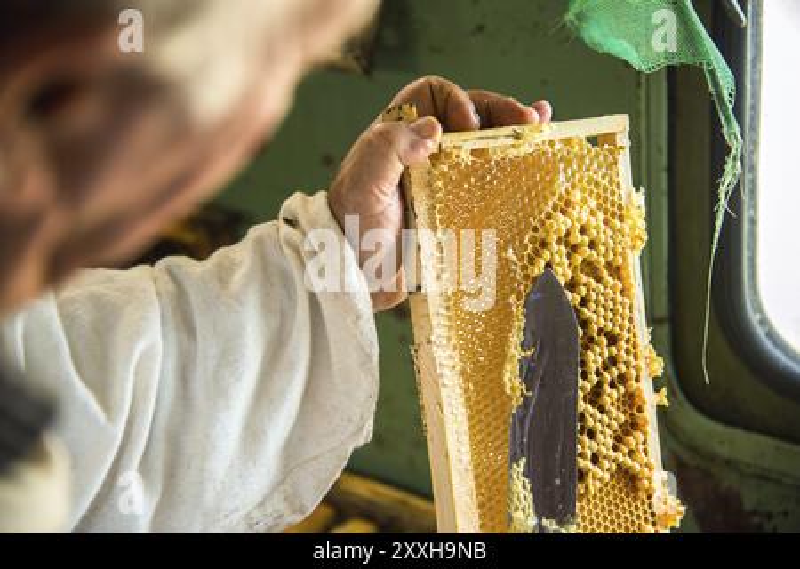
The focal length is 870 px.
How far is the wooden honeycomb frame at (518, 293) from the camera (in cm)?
77.7
